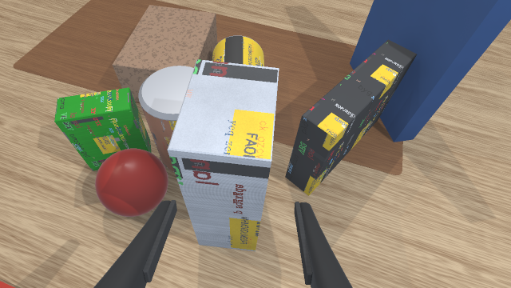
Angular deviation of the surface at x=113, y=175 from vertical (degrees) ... 69
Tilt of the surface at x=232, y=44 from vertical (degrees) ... 78
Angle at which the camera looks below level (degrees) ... 55
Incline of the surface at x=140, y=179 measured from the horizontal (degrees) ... 37
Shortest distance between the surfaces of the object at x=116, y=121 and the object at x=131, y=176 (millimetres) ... 12
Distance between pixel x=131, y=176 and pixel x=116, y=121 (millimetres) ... 62
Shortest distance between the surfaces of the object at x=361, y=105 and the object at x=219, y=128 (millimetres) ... 31
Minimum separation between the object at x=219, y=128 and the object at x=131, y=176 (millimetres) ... 41
